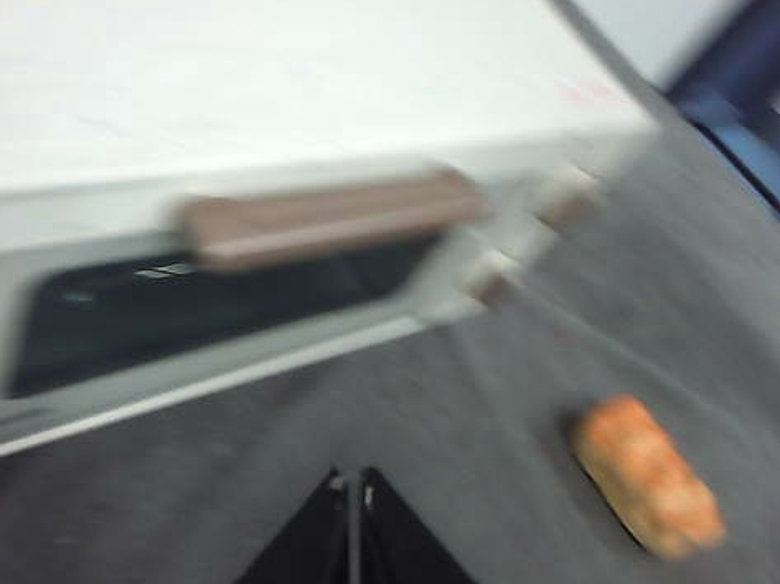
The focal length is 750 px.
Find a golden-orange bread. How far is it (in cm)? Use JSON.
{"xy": [647, 474], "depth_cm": 48.3}
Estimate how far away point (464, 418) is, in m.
0.501
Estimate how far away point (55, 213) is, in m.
0.221
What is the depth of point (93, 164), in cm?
22.1
